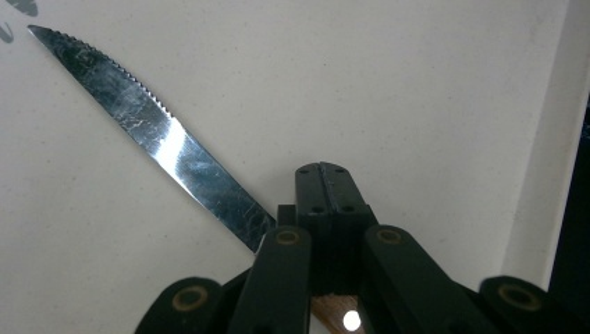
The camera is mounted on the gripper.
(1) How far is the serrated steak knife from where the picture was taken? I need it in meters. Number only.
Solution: 0.108
